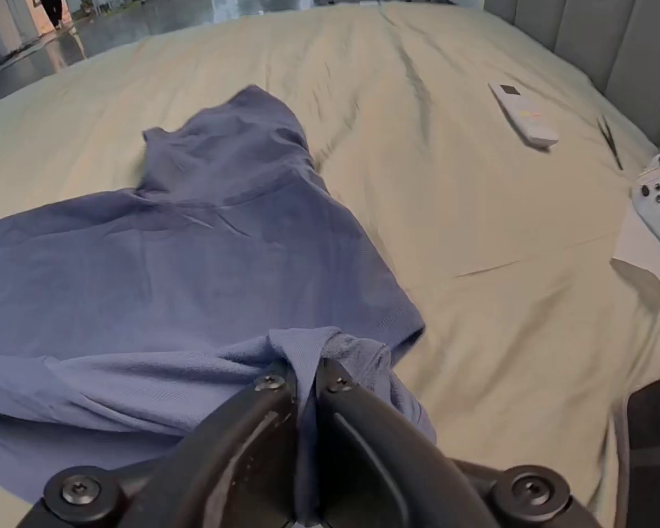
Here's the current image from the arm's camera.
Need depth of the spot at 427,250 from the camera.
23.6cm.
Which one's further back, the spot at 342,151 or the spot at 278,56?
I think the spot at 278,56.
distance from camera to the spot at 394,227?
Roughly 24.7cm.
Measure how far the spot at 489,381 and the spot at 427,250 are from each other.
Somewhere around 10.7cm.
